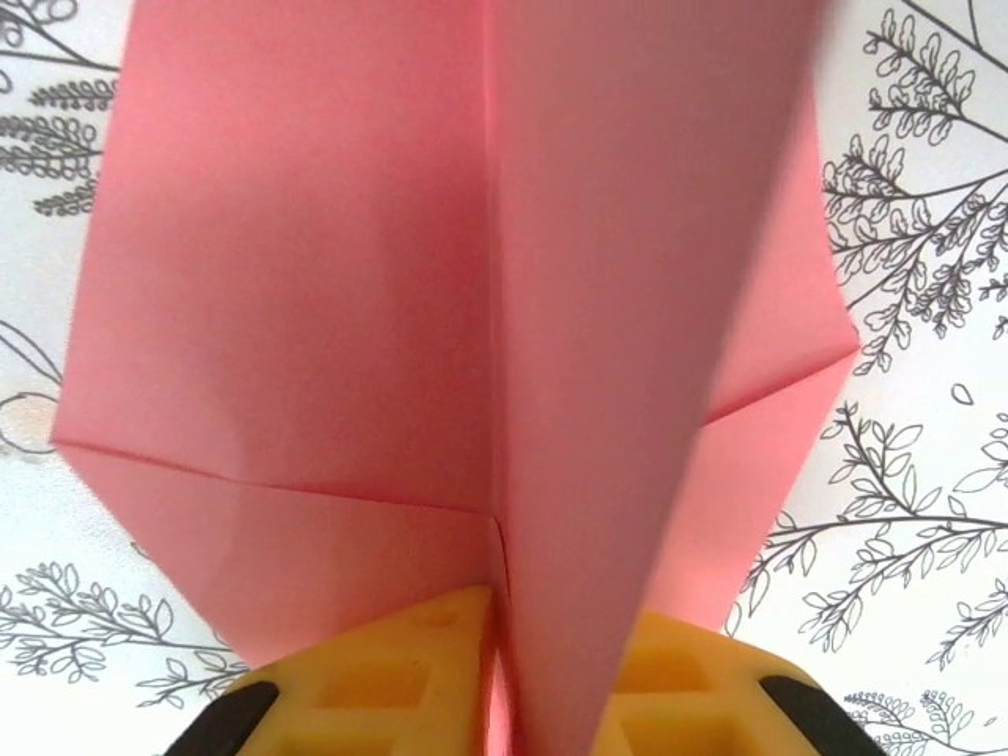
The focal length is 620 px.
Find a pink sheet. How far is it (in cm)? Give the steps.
Pixel: (421, 307)
Edge pixels: (66, 378), (841, 378)
Span in the image = 841 - 66 = 775 px
True span ≈ 10.5 cm
Depth = focal length * true span / span in the image = 620 * 10.5 / 775 = 8.4 cm
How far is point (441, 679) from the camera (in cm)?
6.3
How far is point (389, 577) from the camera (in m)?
0.088
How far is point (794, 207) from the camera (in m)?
0.083
